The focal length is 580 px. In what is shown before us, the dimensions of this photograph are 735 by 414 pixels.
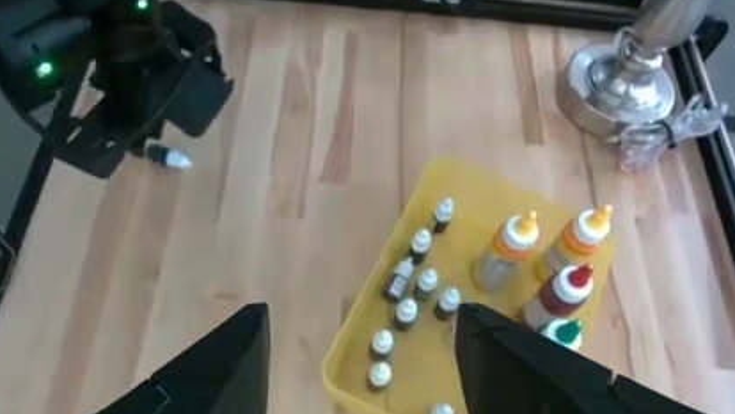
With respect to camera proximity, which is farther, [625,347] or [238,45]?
[238,45]

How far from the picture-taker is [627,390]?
0.247 ft

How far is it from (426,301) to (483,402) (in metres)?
0.463

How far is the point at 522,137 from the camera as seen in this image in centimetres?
68.6

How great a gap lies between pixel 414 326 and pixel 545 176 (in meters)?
0.240

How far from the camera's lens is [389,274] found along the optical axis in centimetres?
57.0

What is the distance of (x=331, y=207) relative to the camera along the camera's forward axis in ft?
1.982

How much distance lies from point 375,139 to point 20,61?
0.386 metres

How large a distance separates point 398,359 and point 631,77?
0.414m

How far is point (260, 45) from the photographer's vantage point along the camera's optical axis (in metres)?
0.718

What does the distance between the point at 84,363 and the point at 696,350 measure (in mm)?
570

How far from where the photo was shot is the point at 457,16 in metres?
0.786

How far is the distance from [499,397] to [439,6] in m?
0.741

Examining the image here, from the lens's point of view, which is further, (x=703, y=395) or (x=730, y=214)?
(x=730, y=214)

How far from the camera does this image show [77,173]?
0.588 metres

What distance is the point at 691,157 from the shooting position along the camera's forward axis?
0.699 meters

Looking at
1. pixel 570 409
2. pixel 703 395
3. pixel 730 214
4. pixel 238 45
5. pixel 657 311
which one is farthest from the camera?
pixel 238 45

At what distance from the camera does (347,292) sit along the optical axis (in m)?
0.555

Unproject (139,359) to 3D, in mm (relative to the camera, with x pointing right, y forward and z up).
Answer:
(-204, 494, -136)

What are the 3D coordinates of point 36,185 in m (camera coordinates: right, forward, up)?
(-0.346, 0.574, 0.023)

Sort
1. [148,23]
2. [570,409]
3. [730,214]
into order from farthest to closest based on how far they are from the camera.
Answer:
[730,214], [148,23], [570,409]

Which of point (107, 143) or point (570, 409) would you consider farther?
point (107, 143)

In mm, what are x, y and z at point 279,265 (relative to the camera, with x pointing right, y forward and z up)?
(-87, 561, -58)
